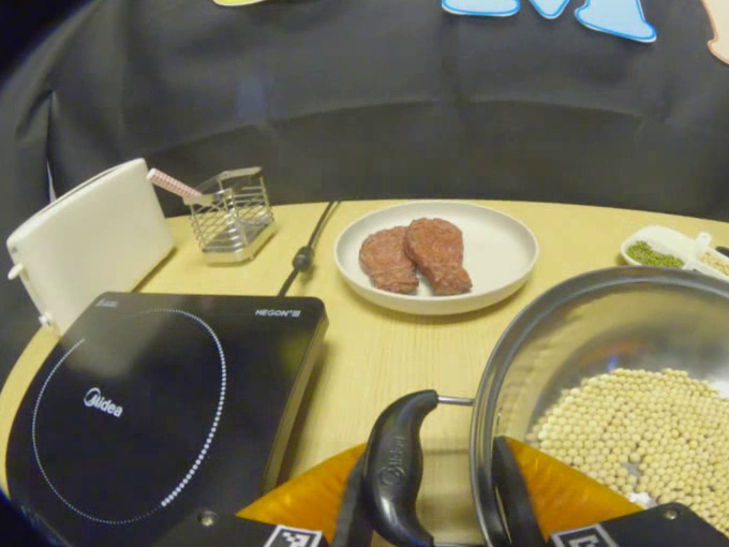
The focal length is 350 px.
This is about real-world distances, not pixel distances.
point-to-point distance the spot at (474,538)–the spot at (417,116):
58cm
point-to-point distance the spot at (460,276)–the spot at (341,445):
20cm
point-to-point distance the spot at (616,498)–the spot at (565,394):
13cm
camera-nearest of the spot at (565,394) and the spot at (460,276):
the spot at (565,394)
camera-to-spot at (616,498) distance:
6cm
the spot at (417,116) z-depth:
49cm
the spot at (474,538) depth:
13cm
